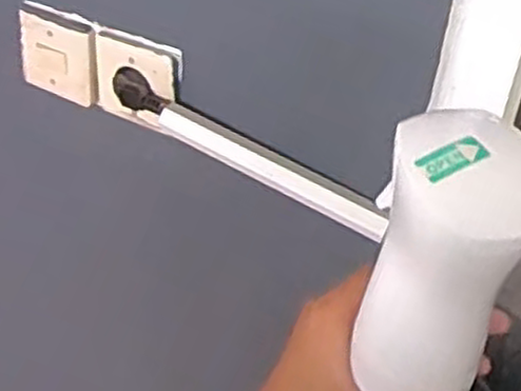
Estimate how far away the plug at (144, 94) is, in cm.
62.8
